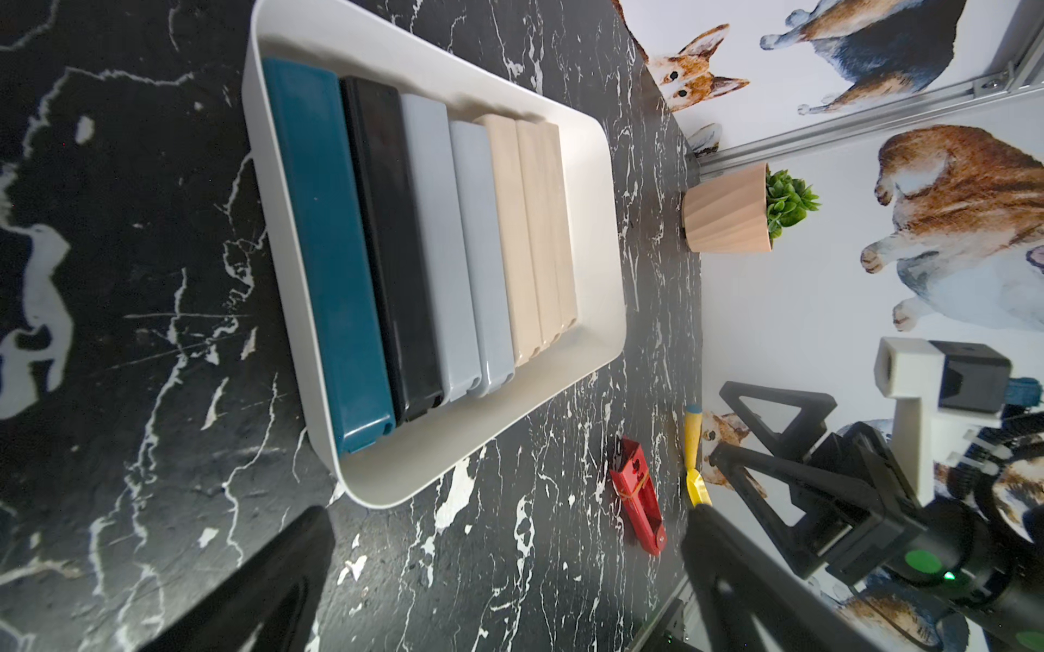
Would moving the beige bar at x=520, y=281 leftward in the camera view bring it horizontally closer to the potted plant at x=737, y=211?
=> no
If the wrist camera rolled 180 degrees about its lens axis, on which side of the beige bar would the potted plant appear, right or left?
=> left
Comparing closeness to the camera, which of these claims is accurate: the potted plant is nearer or the beige bar is nearer?
=> the beige bar is nearer
Would it be incorrect to say the beige bar sits farther from the lens than the potted plant?
=> yes
